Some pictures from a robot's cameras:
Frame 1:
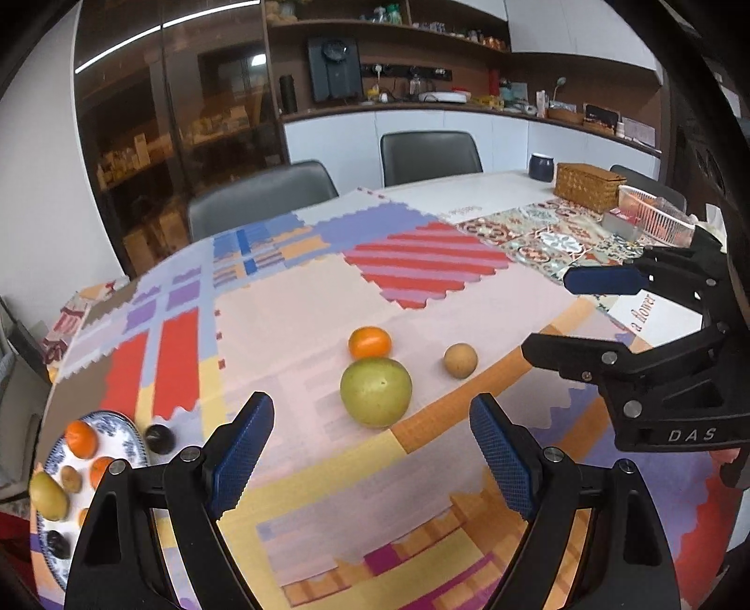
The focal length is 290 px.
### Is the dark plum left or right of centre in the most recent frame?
left

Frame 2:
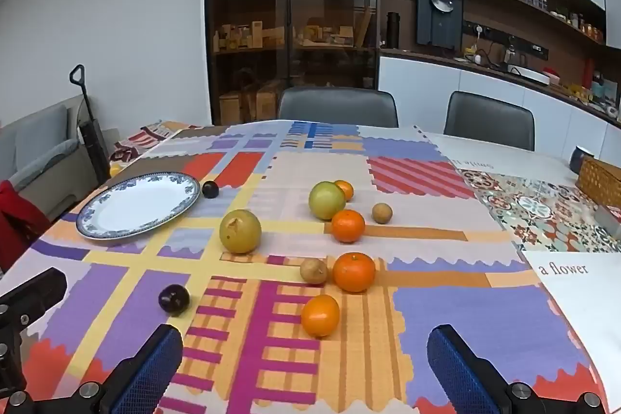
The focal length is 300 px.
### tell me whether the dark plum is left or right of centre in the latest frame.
left

